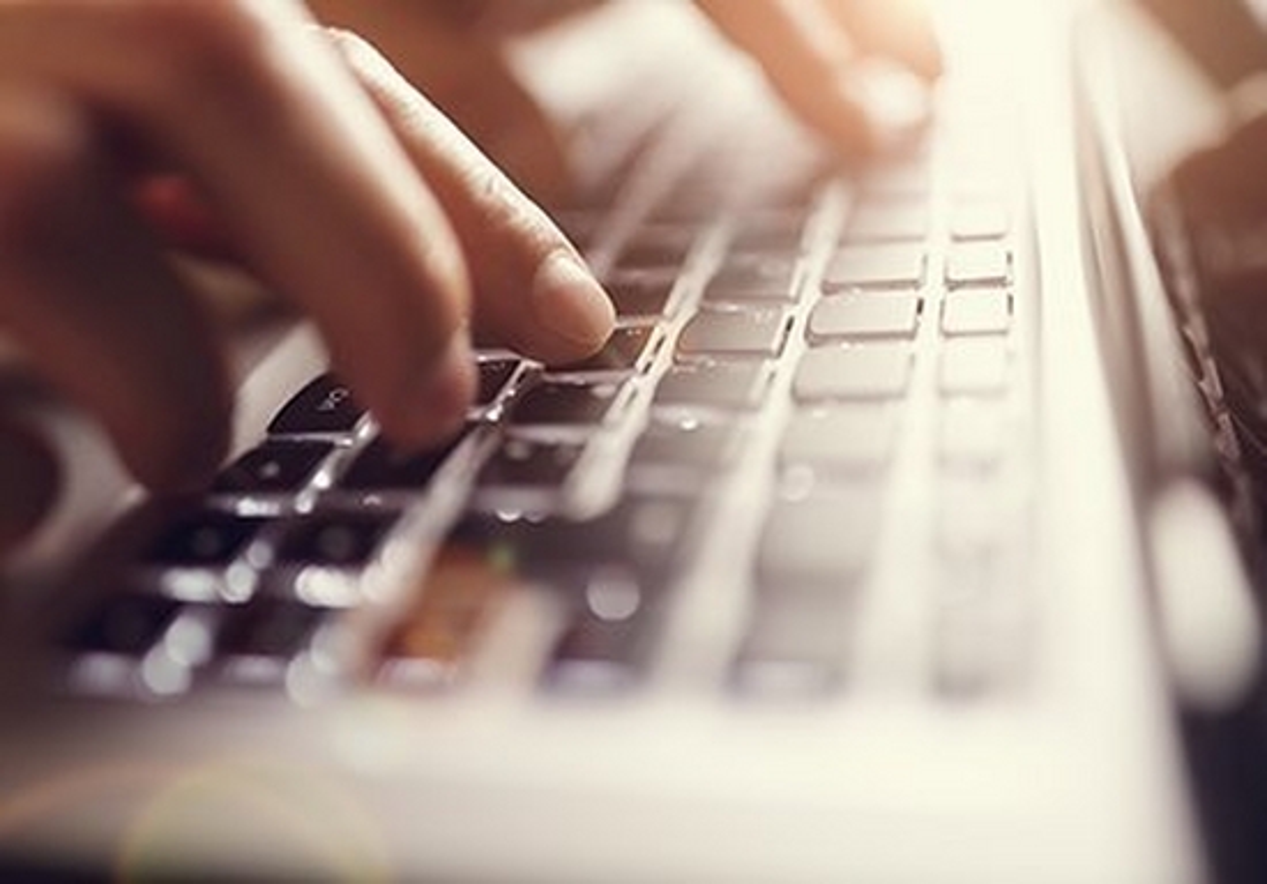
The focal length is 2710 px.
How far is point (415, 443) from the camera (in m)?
0.306
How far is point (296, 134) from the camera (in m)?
0.296
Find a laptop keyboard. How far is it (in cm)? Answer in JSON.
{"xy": [646, 470], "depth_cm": 29.9}
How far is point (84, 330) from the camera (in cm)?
29.1
